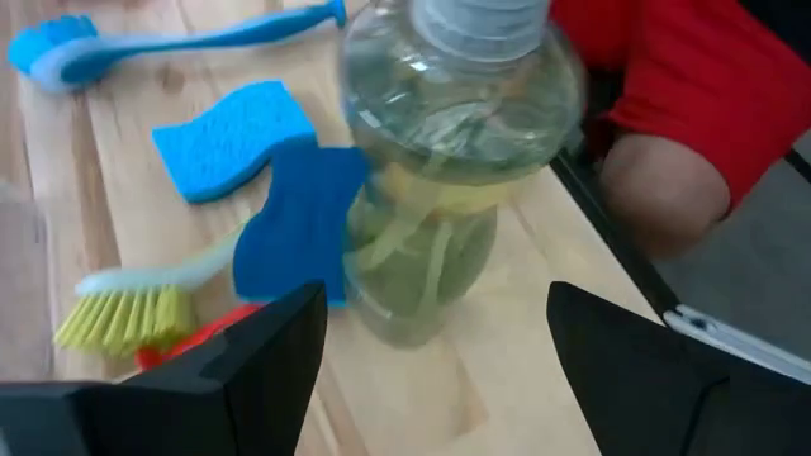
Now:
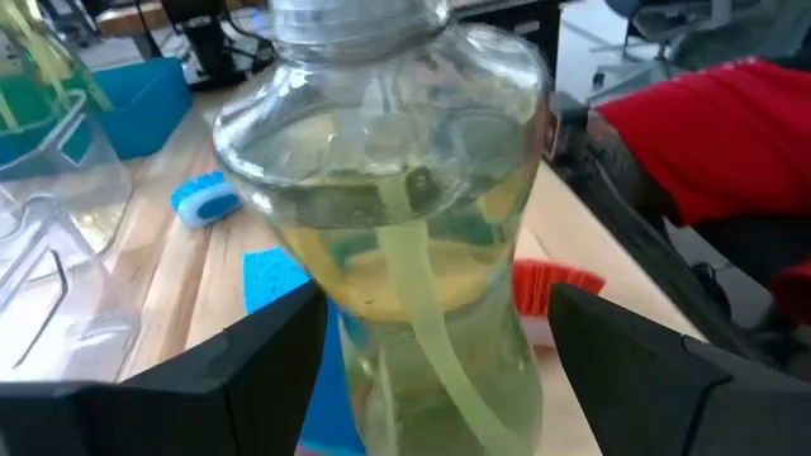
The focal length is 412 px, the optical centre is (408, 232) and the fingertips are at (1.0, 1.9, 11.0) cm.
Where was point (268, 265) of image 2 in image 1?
[187, 141]
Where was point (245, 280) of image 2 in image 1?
[163, 158]
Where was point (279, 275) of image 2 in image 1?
[206, 152]
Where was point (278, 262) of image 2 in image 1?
[196, 137]
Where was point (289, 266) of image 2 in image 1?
[211, 141]
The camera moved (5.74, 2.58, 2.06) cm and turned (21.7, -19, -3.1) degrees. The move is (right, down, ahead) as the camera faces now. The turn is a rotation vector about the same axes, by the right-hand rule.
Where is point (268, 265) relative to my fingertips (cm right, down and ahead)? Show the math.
Match in image 1: (187, 141)
Lens distortion: small
Corrected for the turn = (187, 141) rotated by (-21.7, 19, 3.1) degrees = (344, 295)
Shift in x = 344 - 268 = 76 px
Pixels from centre = 344 - 408 = -64 px
Depth = (focal length × move right - pixels from centre × move ahead) / shift = (412 × 5.74 - (-64) × 2.06) / 76 = (2364.88 - (-131.84)) / 76 = 2496.72 / 76 = 32.9 cm
Right of the camera ≈ -11.3 cm
Down from the camera ≈ 2.7 cm
Offset = (right, down, depth) - fingertips = (-11.3, 2.7, 32.9) - (1.0, 1.9, 11.0) = (-12.3, 0.8, 21.9) cm
Is that point where the fingertips would close? no
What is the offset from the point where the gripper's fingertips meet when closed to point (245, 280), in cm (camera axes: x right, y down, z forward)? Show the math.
Match in image 1: (163, 158)
Lens distortion: small
Corrected for the turn = (163, 158) rotated by (-21.7, 19, 3.1) degrees = (323, 308)
Shift in x = 323 - 245 = 78 px
Pixels from centre = 323 - 408 = -85 px
Depth = (focal length × move right - pixels from centre × move ahead) / shift = (412 × 5.74 - (-85) × 2.06) / 78 = (2364.88 - (-175.1)) / 78 = 2539.98 / 78 = 32.6 cm
Right of the camera = (x - centre x) × depth / focal length = (245 - 408) × 32.6 / 412 = -12.9 cm
Down from the camera = (y - centre y) × depth / focal length = (280 - 232) × 32.6 / 412 = 3.8 cm
Offset = (right, down, depth) - fingertips = (-12.9, 3.8, 32.6) - (1.0, 1.9, 11.0) = (-13.9, 1.9, 21.6) cm
Is that point where the fingertips would close? no
